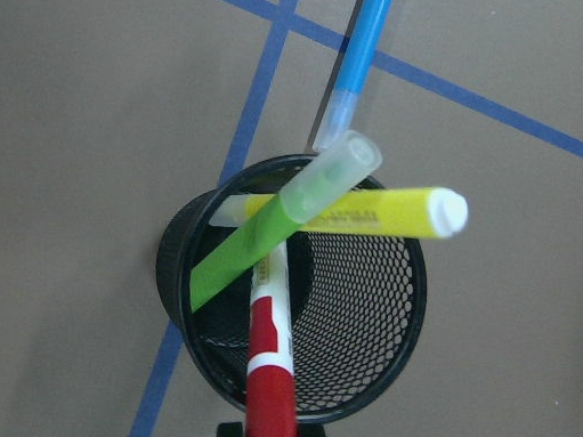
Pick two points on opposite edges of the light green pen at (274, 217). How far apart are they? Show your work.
Physical span ≈ 1.3 cm
Opposite edges: (264, 205), (290, 235)
Span in the image = sqrt((290 - 264)^2 + (235 - 205)^2) = 40 px
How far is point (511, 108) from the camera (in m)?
0.324
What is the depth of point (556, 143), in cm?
32.9
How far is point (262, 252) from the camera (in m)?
0.183
